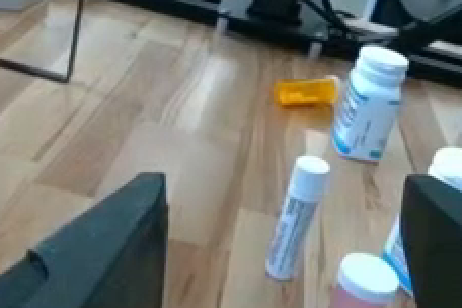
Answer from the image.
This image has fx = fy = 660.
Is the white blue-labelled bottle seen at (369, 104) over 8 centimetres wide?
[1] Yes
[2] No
[2]
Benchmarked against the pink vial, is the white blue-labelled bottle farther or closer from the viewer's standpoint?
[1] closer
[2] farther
[2]
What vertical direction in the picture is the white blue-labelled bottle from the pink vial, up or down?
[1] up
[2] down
[1]
